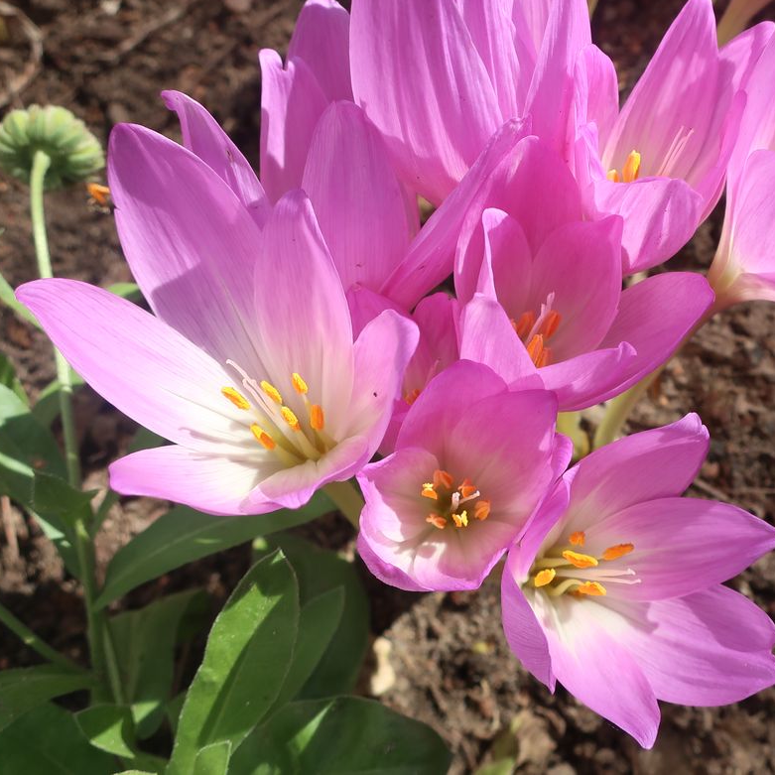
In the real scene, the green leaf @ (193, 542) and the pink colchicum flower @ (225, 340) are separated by 4.7 cm, point to point.
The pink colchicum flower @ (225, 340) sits 20.9 cm from the camera.
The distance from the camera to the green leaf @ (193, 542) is 23.0 cm.
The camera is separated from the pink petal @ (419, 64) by 19.0 cm.
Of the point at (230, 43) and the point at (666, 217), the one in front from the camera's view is the point at (666, 217).
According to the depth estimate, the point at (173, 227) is 19.7 cm from the camera.
